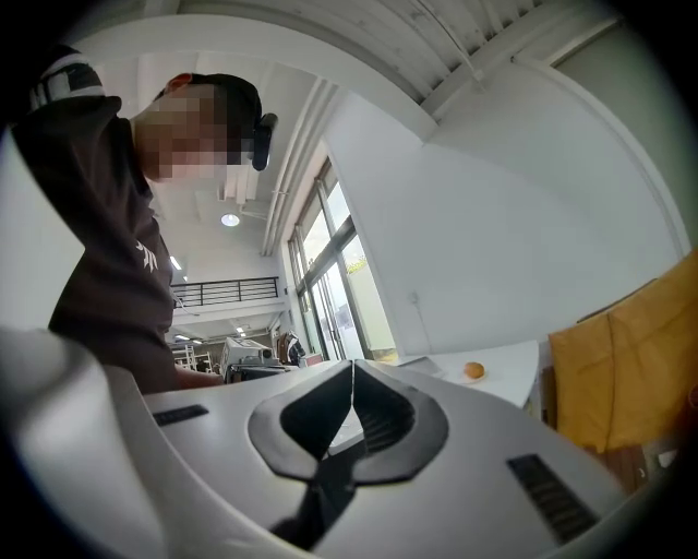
**Would you say the surface at <236, 262> or the surface at <467, 284> is farther from the camera?**
the surface at <236, 262>

**how far is the surface at <241, 209> from the surface at <456, 310> in real life
No need to be exact.**
589 centimetres

**Along the viewing direction, how far away is the surface at <456, 310>? No need to be exact.**
115 centimetres

**Which of the surface at <241, 209> and the surface at <287, 251> is the camera farther from?**
the surface at <287, 251>

**The surface at <236, 262> from the surface at <287, 251>, distance? No need to be exact.**
211 centimetres

